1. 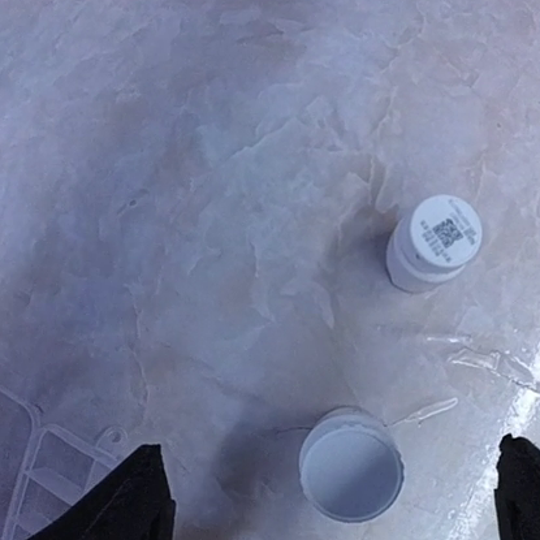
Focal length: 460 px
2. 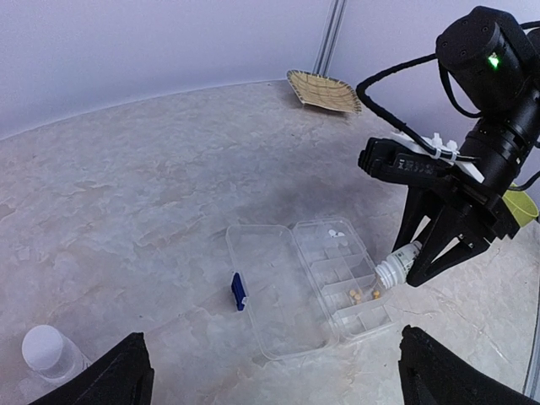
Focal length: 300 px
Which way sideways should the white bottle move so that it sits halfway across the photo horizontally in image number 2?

left

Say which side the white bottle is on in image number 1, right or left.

right

